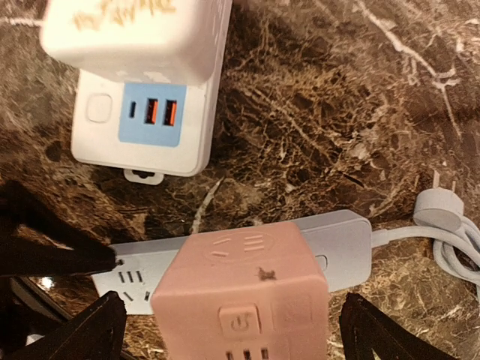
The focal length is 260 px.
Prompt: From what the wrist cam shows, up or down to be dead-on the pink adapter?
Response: Up.

